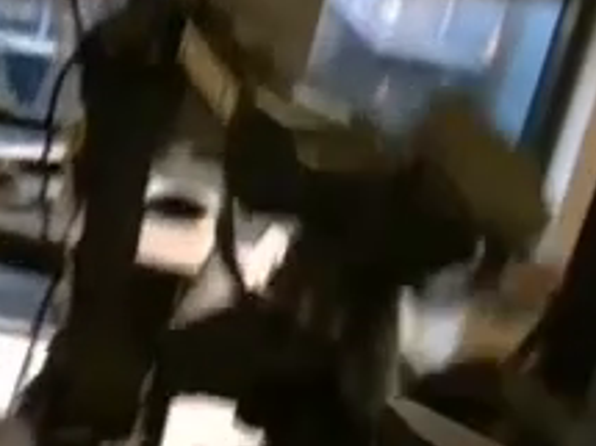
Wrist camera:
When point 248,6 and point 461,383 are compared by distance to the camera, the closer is point 461,383.
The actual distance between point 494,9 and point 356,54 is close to 0.539 metres.
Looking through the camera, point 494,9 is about 3.722 metres away.
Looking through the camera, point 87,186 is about 0.675 metres away.
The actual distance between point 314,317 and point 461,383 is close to 0.074 metres.
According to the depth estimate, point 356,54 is 3.650 metres from the camera.
